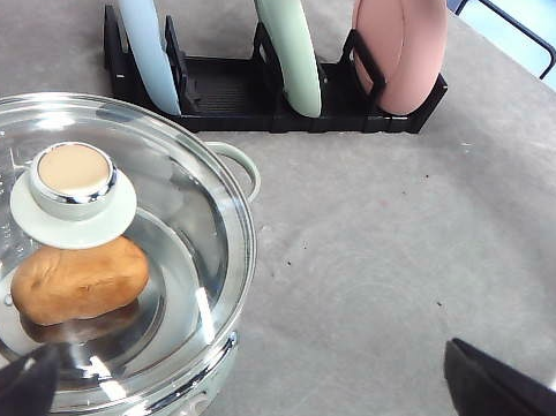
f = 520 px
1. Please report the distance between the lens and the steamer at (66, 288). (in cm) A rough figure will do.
36
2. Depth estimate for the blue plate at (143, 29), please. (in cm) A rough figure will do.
48
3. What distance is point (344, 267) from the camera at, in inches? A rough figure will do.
22
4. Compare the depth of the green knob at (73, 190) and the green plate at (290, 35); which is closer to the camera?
green knob
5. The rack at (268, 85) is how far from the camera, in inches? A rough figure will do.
26
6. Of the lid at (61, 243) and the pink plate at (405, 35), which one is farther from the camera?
pink plate
